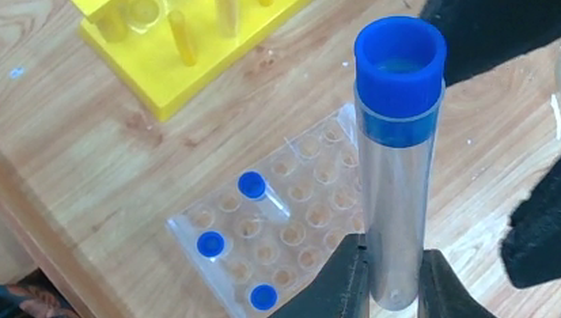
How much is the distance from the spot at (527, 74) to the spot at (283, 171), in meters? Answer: 0.195
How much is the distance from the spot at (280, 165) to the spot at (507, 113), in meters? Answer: 0.168
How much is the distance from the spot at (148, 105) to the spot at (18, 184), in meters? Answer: 0.088
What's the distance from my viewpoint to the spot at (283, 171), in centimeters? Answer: 38.6
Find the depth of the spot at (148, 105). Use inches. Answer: 15.5
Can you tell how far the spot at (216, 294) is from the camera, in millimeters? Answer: 371
